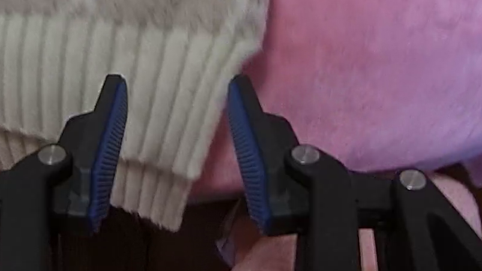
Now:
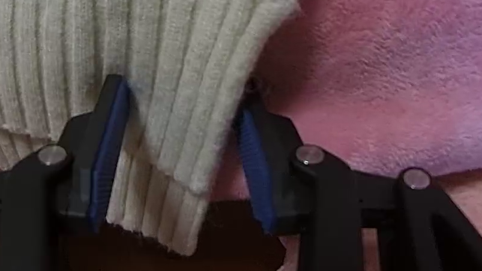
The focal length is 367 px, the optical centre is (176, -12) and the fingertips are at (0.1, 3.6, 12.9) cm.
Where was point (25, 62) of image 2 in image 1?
[50, 79]
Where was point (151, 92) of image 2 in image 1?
[151, 107]
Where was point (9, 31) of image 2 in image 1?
[38, 54]
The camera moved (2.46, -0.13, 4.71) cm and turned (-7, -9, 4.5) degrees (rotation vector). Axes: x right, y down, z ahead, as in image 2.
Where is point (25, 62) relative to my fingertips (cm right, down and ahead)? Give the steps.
In image 1: (50, 79)
Lens distortion: large, but it has little effect on this depth
Corrected for the turn = (50, 79) rotated by (7, 9, -4.5) degrees = (119, 37)
Parallax in x = 119 - 25 = 94 px
Pixels from centre = 119 - 176 = -57 px
Depth = (focal length * move right - pixels from centre * move ahead) / parallax = (367 * 2.46 - (-57) * 4.71) / 94 = (902.82 - (-268.47)) / 94 = 1171.29 / 94 = 12.5 cm
Right of the camera: about -5.5 cm
Down from the camera: about 2.7 cm
From the fingertips = (right, down, depth) - fingertips = (-5.5, 2.7, 12.5) - (0.1, 3.6, 12.9) = (-5.6, -0.9, -0.4) cm
Between the fingers? no
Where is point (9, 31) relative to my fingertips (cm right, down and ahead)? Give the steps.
In image 1: (38, 54)
Lens distortion: large, but it has little effect on this depth
Corrected for the turn = (38, 54) rotated by (7, 9, -4.5) degrees = (106, 14)
Parallax in x = 106 - 9 = 97 px
Pixels from centre = 106 - 176 = -70 px
Depth = (focal length * move right - pixels from centre * move ahead) / parallax = (367 * 2.46 - (-70) * 4.71) / 97 = (902.82 - (-329.7)) / 97 = 1232.52 / 97 = 12.7 cm
Right of the camera: about -6.3 cm
Down from the camera: about 1.6 cm
From the fingertips = (right, down, depth) - fingertips = (-6.3, 1.6, 12.7) - (0.1, 3.6, 12.9) = (-6.4, -2.0, -0.2) cm
Between the fingers? no
